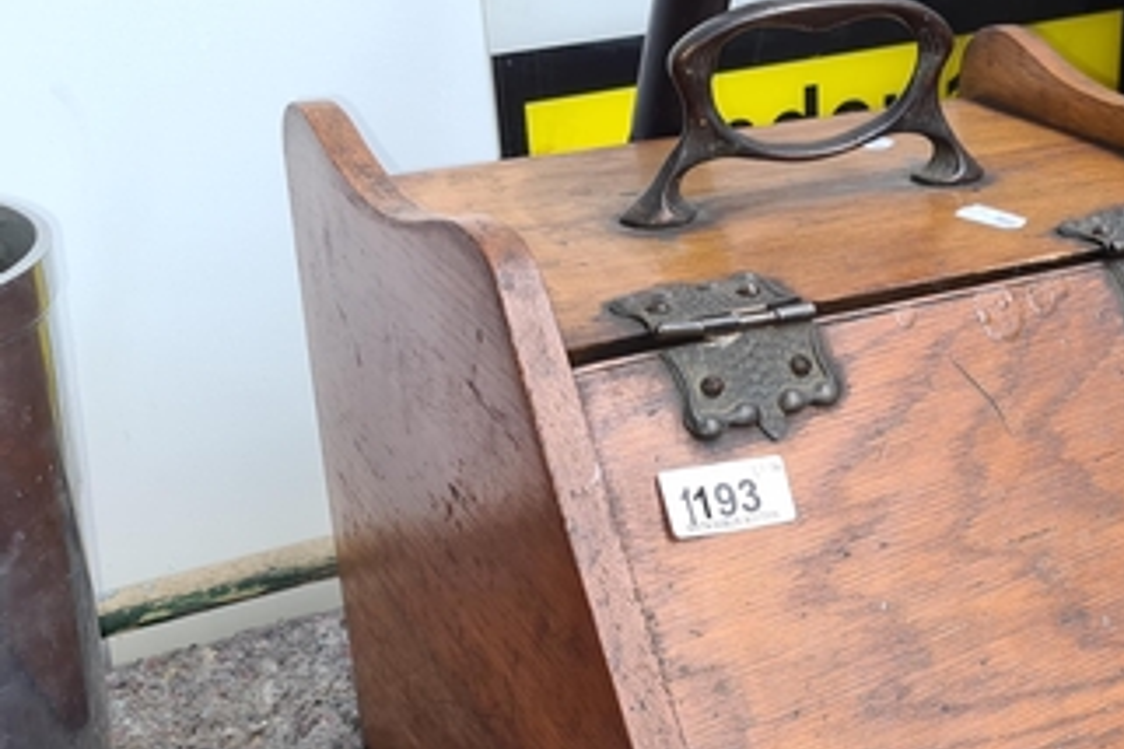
Query: Find the depth of the spot at pixel 19,533.
Result: Roughly 32.6 inches from the viewpoint.
Query: What's the depth to the yellow sign located at 814,89?
Result: Depth: 43.4 inches.
Query: Depth-wise, how much farther is the spot at pixel 166,673 than the spot at pixel 1066,295?
Result: by 9.6 inches
Query: what's the real distance the yellow sign located at 814,89 to the wooden cabinet located at 919,659
Result: Somewhere around 16.3 inches.
Query: How far off is the wooden cabinet located at 919,659 from whoever took this picture?
Result: Estimated at 29.8 inches.
Query: i need the depth for the spot at pixel 978,708
Result: Approximately 30.0 inches.
Query: How far are the spot at pixel 166,673 and the spot at pixel 19,533 from each other?
Result: Somewhere around 9.3 inches.
